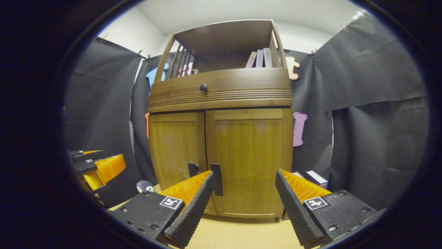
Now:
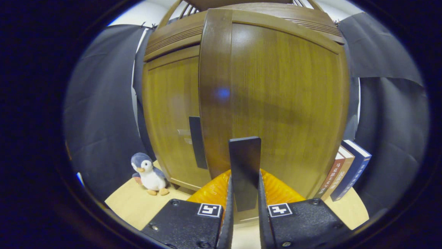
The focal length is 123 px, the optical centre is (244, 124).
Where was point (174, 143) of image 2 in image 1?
[175, 177]
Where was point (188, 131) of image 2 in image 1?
[187, 170]
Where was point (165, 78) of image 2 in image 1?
[168, 132]
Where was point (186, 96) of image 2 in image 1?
[184, 148]
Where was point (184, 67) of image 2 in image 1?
[182, 128]
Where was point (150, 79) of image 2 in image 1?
[155, 130]
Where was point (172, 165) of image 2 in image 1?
hidden
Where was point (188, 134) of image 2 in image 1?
[187, 172]
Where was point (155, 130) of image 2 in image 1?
[160, 167]
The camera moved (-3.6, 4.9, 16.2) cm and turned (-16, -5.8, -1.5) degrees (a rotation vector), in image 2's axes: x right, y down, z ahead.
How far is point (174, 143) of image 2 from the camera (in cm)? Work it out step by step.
Same point in image 1: (175, 177)
Lens distortion: too large to triangulate
Estimated depth ≈ 30.8 cm
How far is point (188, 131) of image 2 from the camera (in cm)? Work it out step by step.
Same point in image 1: (187, 170)
Lens distortion: too large to triangulate
Estimated depth ≈ 28.2 cm
